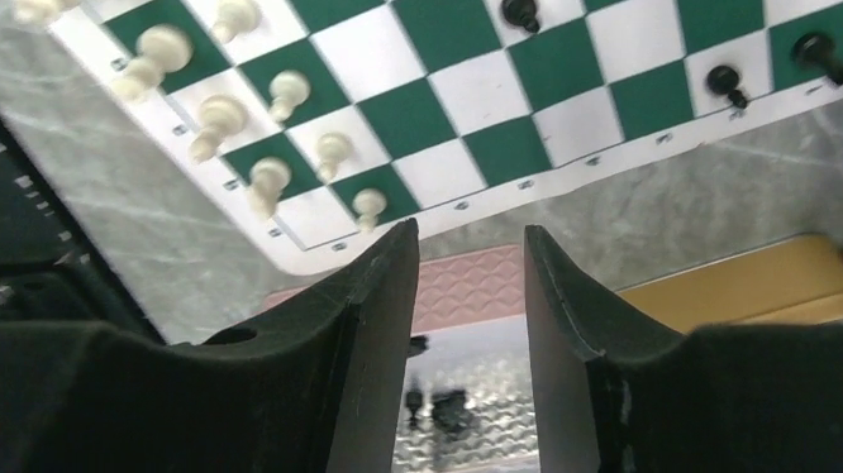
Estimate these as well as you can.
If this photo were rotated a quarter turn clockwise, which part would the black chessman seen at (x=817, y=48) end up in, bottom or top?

bottom

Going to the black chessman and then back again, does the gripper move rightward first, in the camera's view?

yes

